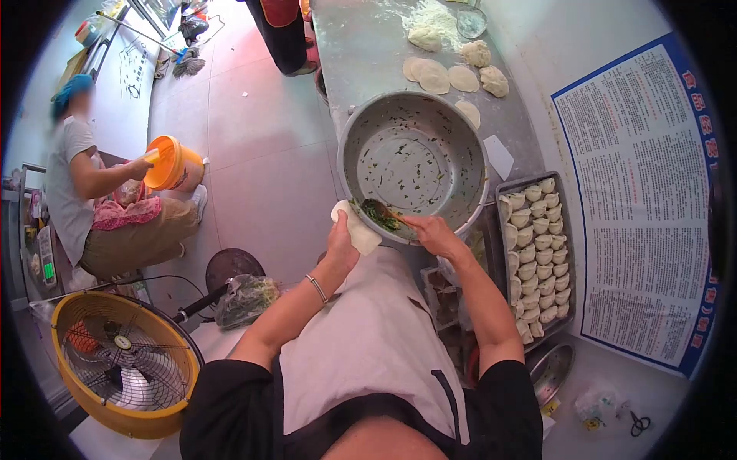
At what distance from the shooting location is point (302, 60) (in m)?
1.219

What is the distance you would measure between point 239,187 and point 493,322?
143.8 cm

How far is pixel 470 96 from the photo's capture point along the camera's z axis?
2.273 ft

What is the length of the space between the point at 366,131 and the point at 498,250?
546 millimetres

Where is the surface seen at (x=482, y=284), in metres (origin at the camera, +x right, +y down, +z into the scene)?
(0.211, 0.108, 0.379)

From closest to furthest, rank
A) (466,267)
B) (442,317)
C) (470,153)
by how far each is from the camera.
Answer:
1. (466,267)
2. (470,153)
3. (442,317)

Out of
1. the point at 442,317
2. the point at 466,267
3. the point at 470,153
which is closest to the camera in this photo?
the point at 466,267

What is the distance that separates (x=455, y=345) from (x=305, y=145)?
1.589 m

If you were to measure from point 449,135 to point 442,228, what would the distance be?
1.089 feet

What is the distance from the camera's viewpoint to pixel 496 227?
670 millimetres

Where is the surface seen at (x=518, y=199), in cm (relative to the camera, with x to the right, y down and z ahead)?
(48.1, -8.0, 62.7)

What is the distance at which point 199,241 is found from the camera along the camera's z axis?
122.5cm

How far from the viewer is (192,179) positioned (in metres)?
1.107

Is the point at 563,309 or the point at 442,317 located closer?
the point at 563,309

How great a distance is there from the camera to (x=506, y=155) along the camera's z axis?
0.703 m

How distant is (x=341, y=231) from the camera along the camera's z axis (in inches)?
17.84

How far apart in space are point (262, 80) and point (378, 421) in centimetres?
172.1

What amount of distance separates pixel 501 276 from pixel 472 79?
70.7 centimetres

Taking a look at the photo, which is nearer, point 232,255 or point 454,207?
point 454,207

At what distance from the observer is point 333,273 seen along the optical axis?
42.0cm

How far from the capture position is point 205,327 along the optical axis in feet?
3.634

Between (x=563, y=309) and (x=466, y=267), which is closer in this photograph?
(x=466, y=267)

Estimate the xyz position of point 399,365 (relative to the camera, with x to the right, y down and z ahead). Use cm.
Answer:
(3.2, 13.0, 19.0)
